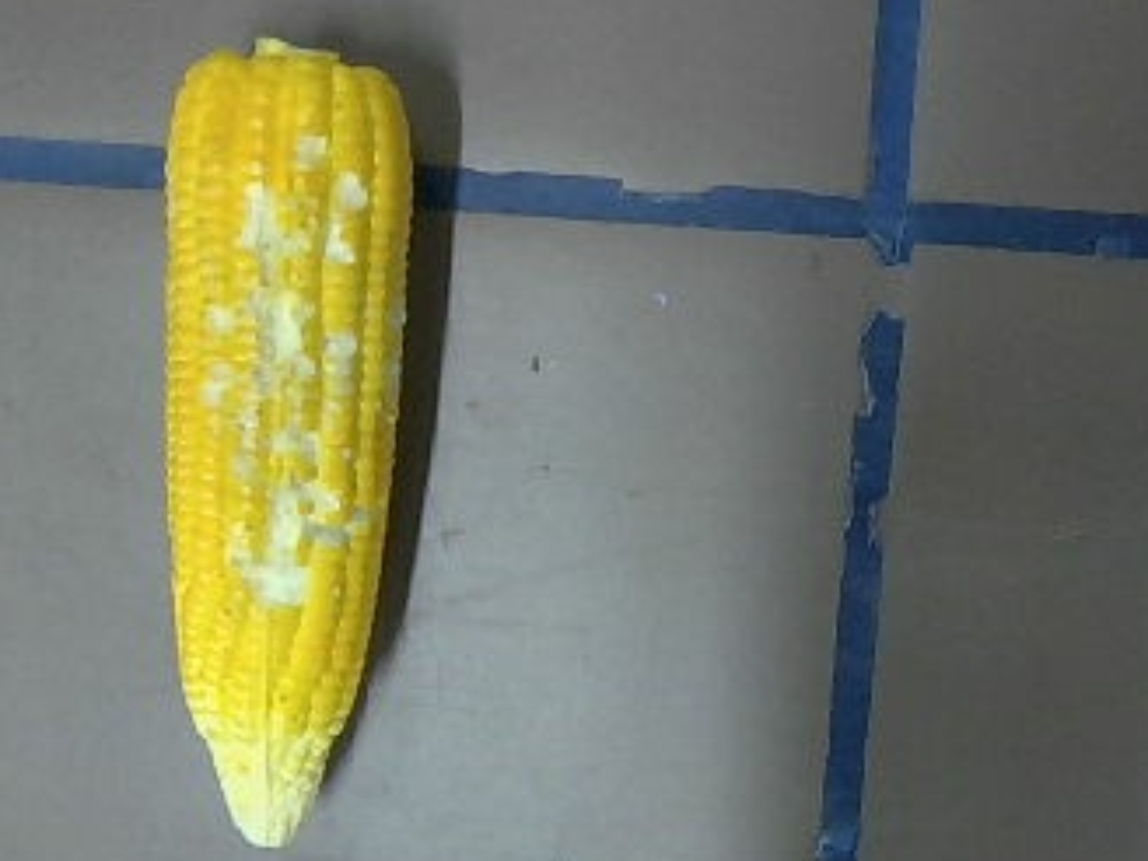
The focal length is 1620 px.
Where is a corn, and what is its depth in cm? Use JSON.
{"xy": [292, 148], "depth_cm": 32.9}
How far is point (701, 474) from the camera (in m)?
0.39
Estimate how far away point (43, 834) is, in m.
0.41
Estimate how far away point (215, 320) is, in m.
0.34
